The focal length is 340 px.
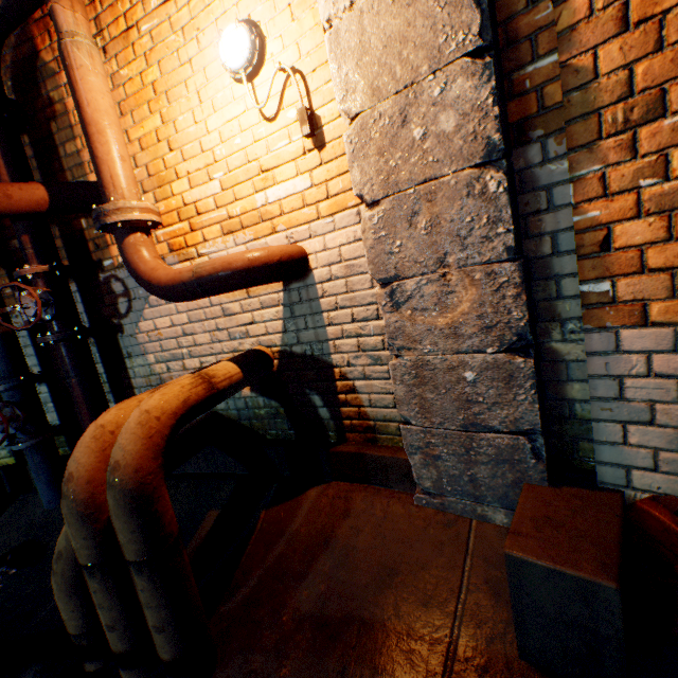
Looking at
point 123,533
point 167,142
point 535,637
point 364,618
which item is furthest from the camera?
point 167,142

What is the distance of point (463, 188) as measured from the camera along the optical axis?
4.51ft

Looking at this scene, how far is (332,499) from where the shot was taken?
216 centimetres

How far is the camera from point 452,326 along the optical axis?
1.54 metres

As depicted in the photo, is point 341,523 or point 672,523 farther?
point 341,523

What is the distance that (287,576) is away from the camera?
6.23 ft

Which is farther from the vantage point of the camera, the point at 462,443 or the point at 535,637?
the point at 462,443

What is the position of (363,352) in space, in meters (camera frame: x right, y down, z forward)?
(0.15, 0.08, 2.08)

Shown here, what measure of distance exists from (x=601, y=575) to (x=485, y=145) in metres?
1.51

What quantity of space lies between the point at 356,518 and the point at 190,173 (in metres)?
2.52

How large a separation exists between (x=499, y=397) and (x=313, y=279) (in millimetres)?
1254

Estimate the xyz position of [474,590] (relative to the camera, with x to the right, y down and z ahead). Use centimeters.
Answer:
(60, 112, 151)

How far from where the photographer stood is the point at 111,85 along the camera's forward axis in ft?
7.98

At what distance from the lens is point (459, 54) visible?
1.27m

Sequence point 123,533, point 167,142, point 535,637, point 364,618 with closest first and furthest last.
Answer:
point 535,637
point 123,533
point 364,618
point 167,142

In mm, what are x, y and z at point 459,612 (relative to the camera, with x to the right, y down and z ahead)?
(523, 1191, 1475)

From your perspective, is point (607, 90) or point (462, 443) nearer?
point (607, 90)

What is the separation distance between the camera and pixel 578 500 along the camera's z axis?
4.46 ft

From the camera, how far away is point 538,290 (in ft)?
4.83

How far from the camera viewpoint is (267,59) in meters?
1.93

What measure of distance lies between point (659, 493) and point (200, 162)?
298 cm

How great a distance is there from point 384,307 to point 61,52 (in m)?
2.42

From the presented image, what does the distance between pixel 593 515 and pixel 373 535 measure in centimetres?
107
